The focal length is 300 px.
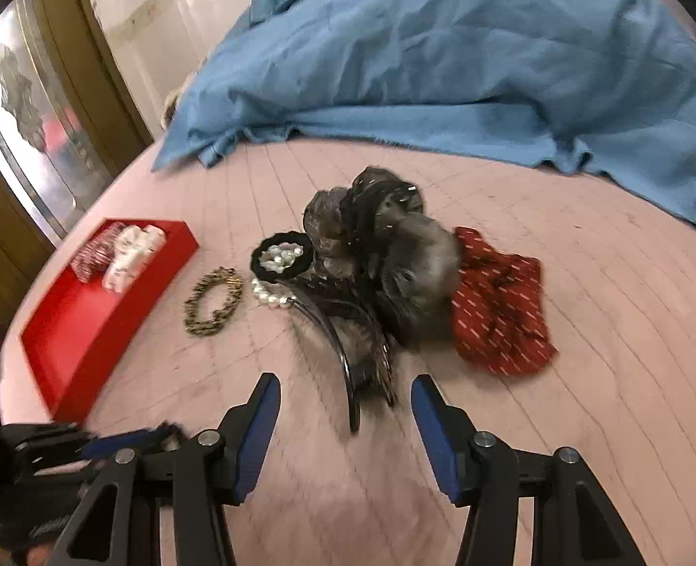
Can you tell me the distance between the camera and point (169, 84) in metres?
0.82

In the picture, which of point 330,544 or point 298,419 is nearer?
point 330,544

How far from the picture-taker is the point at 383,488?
127mm

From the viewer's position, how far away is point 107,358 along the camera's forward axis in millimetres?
198

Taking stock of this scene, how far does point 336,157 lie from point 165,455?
359mm

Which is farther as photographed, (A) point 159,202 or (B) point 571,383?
(A) point 159,202

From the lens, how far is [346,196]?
14.7 cm

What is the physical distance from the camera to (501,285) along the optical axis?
0.522ft

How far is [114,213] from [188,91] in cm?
30.6

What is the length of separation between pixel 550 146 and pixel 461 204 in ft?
0.58

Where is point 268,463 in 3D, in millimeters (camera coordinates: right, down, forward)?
(-45, 102, 144)

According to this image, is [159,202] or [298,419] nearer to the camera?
[298,419]

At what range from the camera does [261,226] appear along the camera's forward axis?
0.29m

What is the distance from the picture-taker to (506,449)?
2.59 inches

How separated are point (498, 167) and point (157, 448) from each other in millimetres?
393

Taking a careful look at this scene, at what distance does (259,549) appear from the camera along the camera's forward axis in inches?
4.26

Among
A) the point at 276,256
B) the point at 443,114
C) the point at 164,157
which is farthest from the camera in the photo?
the point at 164,157

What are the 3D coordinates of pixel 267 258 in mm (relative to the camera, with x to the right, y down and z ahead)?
(-64, -20, 234)

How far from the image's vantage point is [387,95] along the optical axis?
13.95 inches

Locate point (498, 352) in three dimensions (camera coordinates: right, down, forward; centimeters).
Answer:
(7.8, 3.5, 13.8)

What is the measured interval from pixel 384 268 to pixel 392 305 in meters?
0.02

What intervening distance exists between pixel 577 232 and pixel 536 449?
191 mm

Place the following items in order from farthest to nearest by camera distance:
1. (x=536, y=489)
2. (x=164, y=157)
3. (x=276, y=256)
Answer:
(x=164, y=157) → (x=276, y=256) → (x=536, y=489)
